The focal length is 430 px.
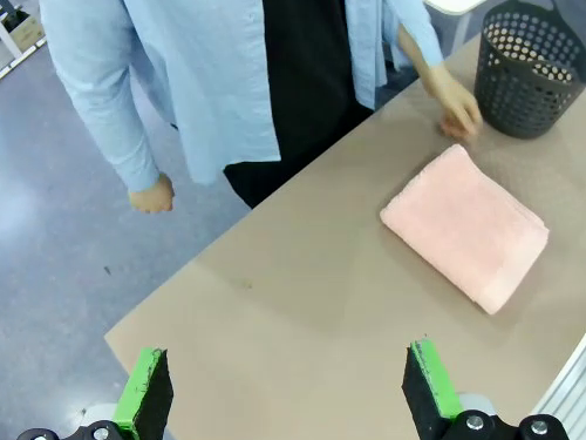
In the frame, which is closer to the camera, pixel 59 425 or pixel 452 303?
pixel 452 303

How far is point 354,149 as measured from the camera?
81.5cm

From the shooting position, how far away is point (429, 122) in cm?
83.6

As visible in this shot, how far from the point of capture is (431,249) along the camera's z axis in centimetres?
67.1

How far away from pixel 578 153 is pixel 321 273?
2.077 ft

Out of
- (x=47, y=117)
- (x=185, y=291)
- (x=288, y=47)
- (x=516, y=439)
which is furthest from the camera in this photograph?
(x=47, y=117)

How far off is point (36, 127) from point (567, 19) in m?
3.558

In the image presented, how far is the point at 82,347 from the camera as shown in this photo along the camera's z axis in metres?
1.559

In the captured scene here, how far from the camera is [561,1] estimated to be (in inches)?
95.39

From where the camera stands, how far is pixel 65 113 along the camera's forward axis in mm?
2172

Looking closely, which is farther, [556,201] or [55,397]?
[55,397]

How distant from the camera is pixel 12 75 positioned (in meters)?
2.441

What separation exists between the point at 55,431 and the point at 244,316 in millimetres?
1341

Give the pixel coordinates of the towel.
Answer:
(463, 227)

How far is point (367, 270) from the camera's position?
704 mm

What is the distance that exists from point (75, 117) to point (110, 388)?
1.504m

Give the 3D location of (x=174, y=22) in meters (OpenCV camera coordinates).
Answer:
(-0.151, -0.253, 0.491)

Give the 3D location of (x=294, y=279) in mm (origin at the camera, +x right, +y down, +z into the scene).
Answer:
(3, 100, 705)
